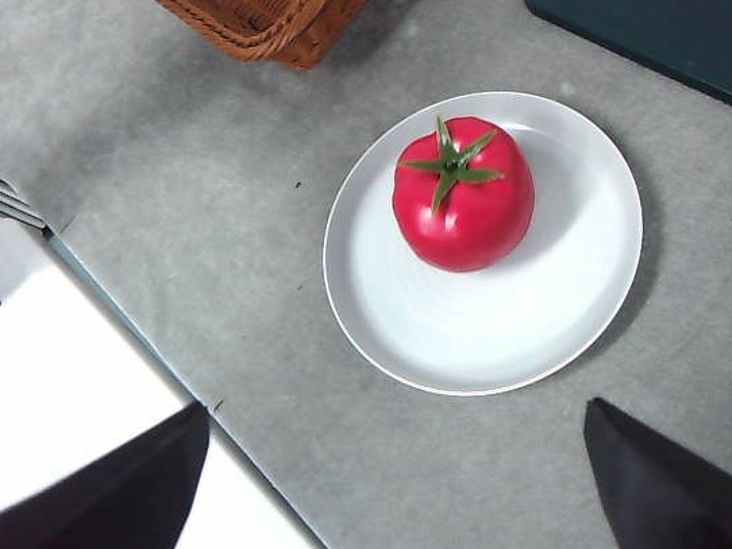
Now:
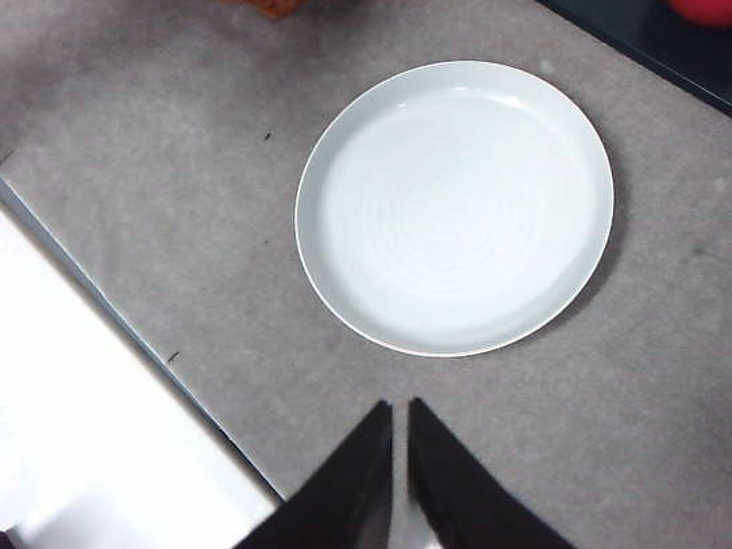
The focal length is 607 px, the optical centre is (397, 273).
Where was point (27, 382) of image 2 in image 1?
[90, 435]
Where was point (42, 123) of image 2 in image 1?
[98, 190]
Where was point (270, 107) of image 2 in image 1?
[299, 156]
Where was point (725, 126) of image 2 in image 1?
out of view
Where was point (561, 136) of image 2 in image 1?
[584, 159]
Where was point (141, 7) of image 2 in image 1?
[180, 73]
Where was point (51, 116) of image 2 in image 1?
[106, 183]
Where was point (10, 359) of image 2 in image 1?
[75, 414]
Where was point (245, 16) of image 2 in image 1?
[273, 72]
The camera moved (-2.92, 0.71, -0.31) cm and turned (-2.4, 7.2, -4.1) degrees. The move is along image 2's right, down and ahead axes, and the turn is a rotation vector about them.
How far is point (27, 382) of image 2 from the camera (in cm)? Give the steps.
In image 1: (90, 435)
Lens distortion: small
With the camera's turn undone = (90, 435) rotated by (2.4, -7.2, 4.1) degrees = (-20, 393)
Parallax in x = -20 - 27 = -47 px
Pixels from centre = -20 - 397 = -417 px
Depth = (focal length * move right - pixels from centre * move ahead) / parallax = (607 * (-2.92) - (-417) * (-0.31)) / (-47) = (-1772.44 - 129.27) / (-47) = -1901.71 / (-47) = 40.5 cm
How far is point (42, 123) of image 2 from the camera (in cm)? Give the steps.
In image 1: (98, 190)
Lens distortion: small
With the camera's turn undone = (98, 190) rotated by (2.4, -7.2, 4.1) degrees = (2, 131)
Parallax in x = 2 - 42 = -40 px
Pixels from centre = 2 - 397 = -395 px
Depth = (focal length * move right - pixels from centre * move ahead) / parallax = (607 * (-2.92) - (-395) * (-0.31)) / (-40) = (-1772.44 - 122.45) / (-40) = -1894.89 / (-40) = 47.4 cm
